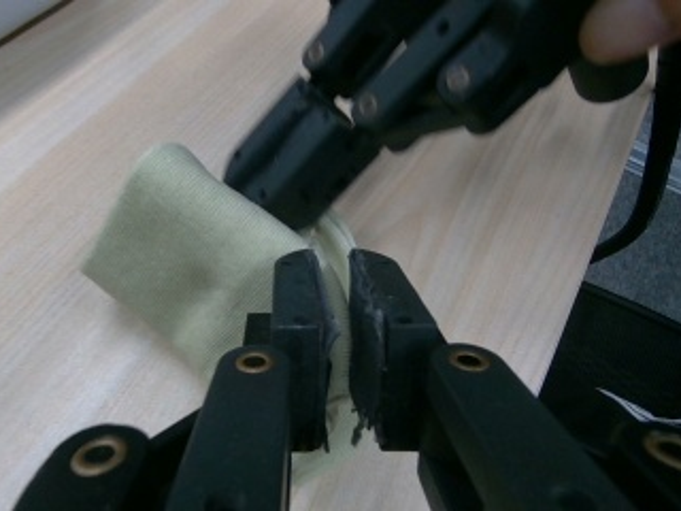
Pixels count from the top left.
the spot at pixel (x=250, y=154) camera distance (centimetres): 13.2
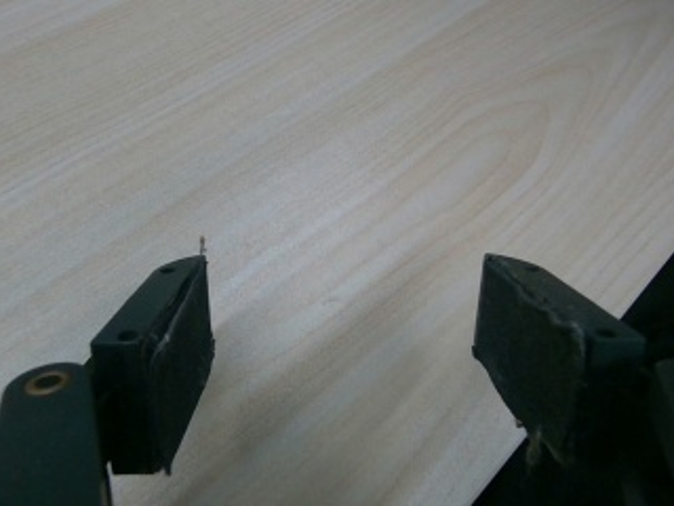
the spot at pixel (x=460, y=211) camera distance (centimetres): 14.4
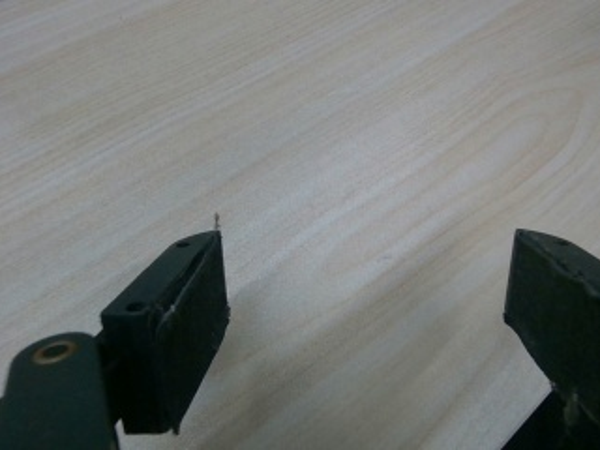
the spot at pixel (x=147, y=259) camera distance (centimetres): 12.1
